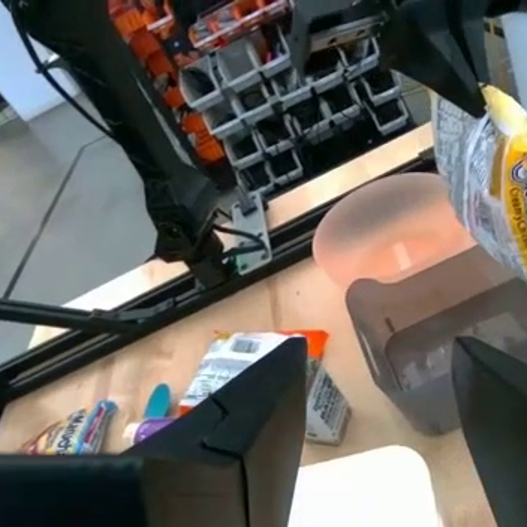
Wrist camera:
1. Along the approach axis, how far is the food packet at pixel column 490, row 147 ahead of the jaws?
about 19.4 centimeters
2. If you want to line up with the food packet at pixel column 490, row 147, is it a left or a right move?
right
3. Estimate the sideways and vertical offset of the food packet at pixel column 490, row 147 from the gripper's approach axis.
8.2 centimeters to the right / 2.5 centimeters up
